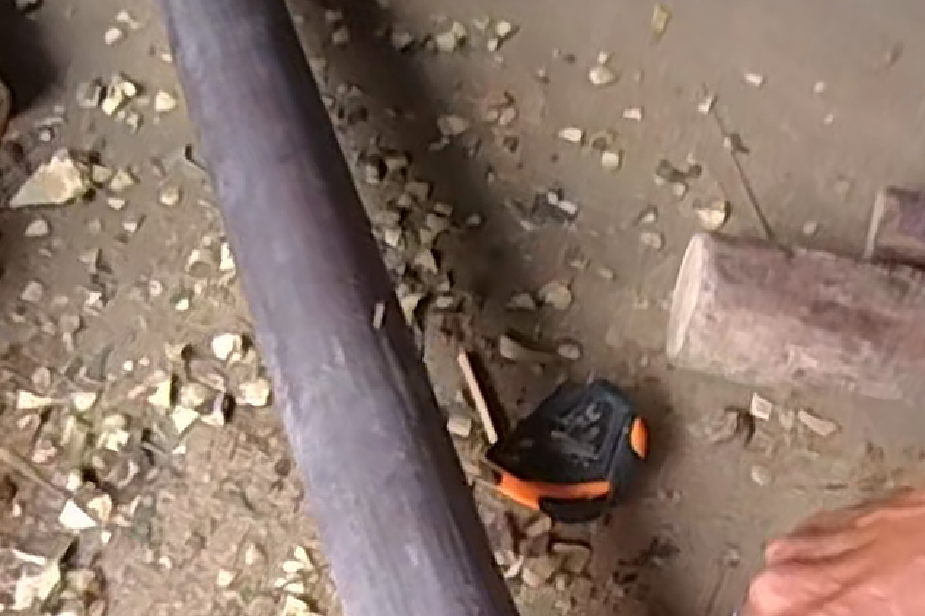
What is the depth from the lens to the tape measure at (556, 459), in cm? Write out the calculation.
Edge pixels: (507, 498), (626, 393)
Physical span across the line of sight ≈ 7.7 cm
Span in pixels = sqrt((626 - 507)^2 + (498 - 393)^2) = 159 px
Focal length ≈ 1090 px
Distance from the camera = focal length * physical span / span in pixels = 1090 * 7.7 / 159 = 52.8 cm
